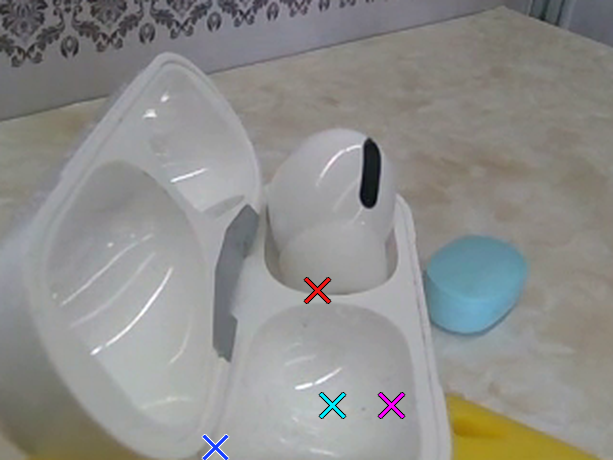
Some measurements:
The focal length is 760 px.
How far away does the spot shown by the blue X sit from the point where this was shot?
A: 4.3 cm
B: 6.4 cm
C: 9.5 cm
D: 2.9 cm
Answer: B: 6.4 cm
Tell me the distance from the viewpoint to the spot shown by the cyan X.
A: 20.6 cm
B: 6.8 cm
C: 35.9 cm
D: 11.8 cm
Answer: B: 6.8 cm
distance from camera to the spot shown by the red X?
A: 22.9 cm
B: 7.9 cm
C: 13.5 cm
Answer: B: 7.9 cm
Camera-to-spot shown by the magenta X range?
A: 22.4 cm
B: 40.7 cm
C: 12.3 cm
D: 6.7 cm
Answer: D: 6.7 cm
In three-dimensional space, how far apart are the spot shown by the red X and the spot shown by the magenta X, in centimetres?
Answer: 1.6 cm.
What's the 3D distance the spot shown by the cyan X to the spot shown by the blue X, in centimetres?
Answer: 1.1 cm.
